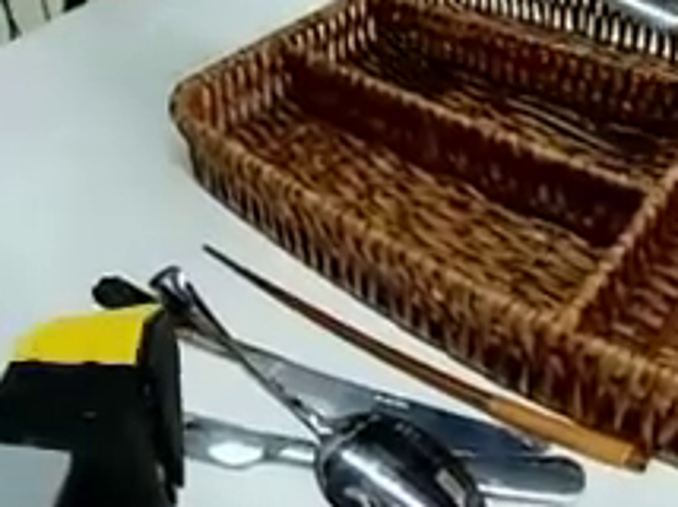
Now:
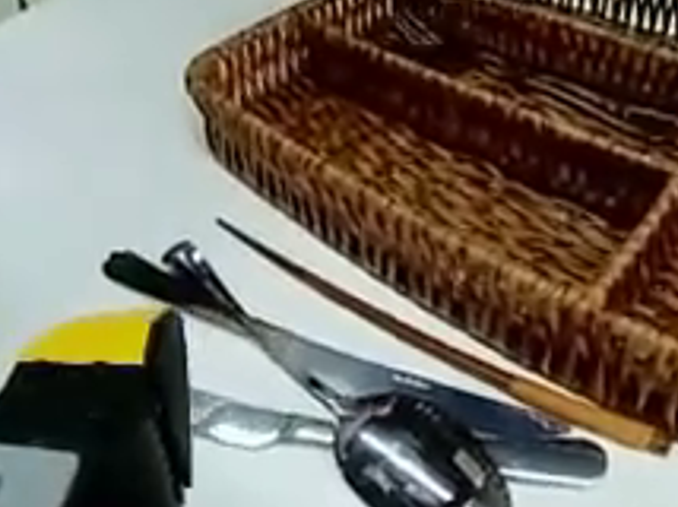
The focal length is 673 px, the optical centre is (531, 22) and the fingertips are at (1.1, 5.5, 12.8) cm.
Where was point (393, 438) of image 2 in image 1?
[374, 457]
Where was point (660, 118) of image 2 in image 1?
[640, 136]
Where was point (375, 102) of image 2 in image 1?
[357, 127]
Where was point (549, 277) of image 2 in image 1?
[526, 298]
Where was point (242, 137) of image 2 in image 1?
[225, 164]
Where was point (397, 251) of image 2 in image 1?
[377, 274]
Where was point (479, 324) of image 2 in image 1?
[458, 345]
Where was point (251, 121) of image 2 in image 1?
[234, 148]
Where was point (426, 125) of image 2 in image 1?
[406, 148]
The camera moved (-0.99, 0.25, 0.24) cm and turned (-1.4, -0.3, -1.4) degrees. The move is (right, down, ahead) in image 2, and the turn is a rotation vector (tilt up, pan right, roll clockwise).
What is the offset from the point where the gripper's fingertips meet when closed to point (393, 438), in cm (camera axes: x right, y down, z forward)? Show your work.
Match in image 1: (374, 457)
Lens distortion: too large to triangulate
Estimated depth ≈ 20.2 cm
Right of the camera ≈ -4.9 cm
Down from the camera ≈ 14.8 cm
From the fingertips = (right, down, depth) - fingertips = (-4.9, 14.8, 20.2) - (1.1, 5.5, 12.8) = (-6.0, 9.3, 7.4) cm
Is that point where the fingertips would close? no
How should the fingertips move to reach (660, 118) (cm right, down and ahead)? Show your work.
Match in image 1: (640, 136)
Lens distortion: small
Corrected for the turn = (640, 136) rotated by (1.4, 0.3, 1.4) degrees = (641, 122)
Disparity in x = 641 - 660 = -19 px
Pixels from centre = 641 - 531 = 110 px
Depth = (focal length · move right - pixels from centre · move ahead) / disparity = (673 · (-0.99) - 110 · 0.24) / (-19) = (-666.27 - 26.4) / (-19) = -692.67 / (-19) = 36.5 cm
Right of the camera ≈ 7.1 cm
Down from the camera ≈ 5.3 cm
From the fingertips = (right, down, depth) - fingertips = (7.1, 5.3, 36.5) - (1.1, 5.5, 12.8) = (6.0, -0.2, 23.7) cm
Is that point where the fingertips would close? no
